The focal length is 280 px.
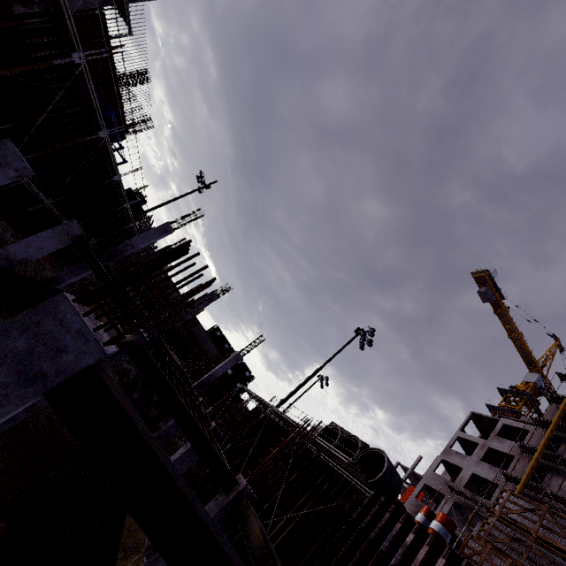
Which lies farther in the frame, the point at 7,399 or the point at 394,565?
the point at 394,565

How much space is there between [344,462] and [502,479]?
106 ft

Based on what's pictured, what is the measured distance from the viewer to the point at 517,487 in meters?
26.9

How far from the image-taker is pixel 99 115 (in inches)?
493

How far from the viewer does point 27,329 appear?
2150mm

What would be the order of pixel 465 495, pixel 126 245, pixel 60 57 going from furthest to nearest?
pixel 465 495 > pixel 126 245 > pixel 60 57

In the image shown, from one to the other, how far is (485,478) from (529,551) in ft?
108

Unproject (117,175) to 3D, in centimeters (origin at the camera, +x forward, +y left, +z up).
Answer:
(1664, 975, 632)

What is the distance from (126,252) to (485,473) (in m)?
42.5

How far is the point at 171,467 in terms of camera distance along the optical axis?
260 centimetres

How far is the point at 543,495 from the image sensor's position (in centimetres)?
2694

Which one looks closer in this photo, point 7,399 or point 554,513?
point 7,399

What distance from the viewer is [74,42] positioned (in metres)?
9.02

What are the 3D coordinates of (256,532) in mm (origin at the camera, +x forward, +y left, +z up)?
(5992, 571, -5290)

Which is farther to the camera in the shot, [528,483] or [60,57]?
[528,483]

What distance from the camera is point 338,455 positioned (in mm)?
10344

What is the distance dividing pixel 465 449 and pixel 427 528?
3893 centimetres

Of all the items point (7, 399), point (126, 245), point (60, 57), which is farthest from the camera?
point (126, 245)

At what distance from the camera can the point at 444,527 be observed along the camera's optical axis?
858 centimetres

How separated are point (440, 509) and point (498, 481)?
6.88 metres

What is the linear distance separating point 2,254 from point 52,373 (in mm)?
11532

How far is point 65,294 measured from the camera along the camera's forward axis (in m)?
2.28

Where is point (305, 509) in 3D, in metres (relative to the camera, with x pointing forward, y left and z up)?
(11.10, -0.88, -8.90)
